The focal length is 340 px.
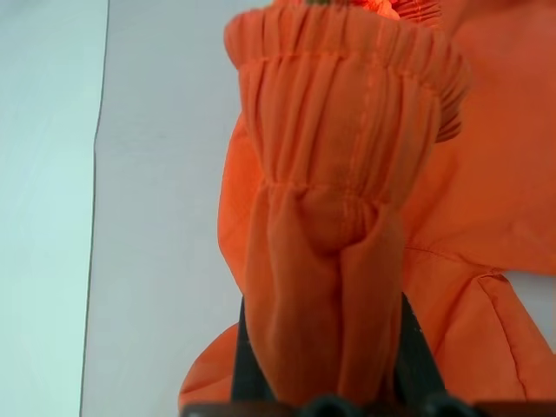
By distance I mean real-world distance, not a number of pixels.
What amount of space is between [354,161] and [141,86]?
13.09 inches

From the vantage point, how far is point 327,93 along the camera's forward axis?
0.065 m

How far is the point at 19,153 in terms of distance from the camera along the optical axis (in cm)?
37.6

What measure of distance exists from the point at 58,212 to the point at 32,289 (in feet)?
0.232

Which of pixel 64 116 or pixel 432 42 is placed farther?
pixel 64 116

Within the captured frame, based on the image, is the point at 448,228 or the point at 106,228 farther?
the point at 106,228

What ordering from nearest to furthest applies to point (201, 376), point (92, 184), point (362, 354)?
point (362, 354) → point (201, 376) → point (92, 184)

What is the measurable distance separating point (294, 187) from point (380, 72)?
2.8 centimetres

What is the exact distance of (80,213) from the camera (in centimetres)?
30.5

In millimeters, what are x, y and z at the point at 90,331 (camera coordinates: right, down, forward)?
(-136, 89, 249)

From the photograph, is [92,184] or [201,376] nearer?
[201,376]

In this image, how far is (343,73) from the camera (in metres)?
0.065

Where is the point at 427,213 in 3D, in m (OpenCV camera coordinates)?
(0.070, 0.002, 0.161)

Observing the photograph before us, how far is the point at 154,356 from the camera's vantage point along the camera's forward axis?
0.725 ft

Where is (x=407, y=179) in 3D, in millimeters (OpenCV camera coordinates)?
(28, -6, 73)

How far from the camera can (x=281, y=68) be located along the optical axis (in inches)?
2.60

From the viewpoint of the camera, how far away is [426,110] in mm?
70

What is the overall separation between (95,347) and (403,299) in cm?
24.0

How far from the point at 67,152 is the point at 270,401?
1.198ft

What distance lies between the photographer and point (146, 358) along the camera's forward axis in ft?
0.728

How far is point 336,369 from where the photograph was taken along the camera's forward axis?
2.68 inches

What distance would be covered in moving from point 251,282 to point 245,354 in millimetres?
15

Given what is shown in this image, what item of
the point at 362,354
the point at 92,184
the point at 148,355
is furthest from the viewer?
the point at 92,184
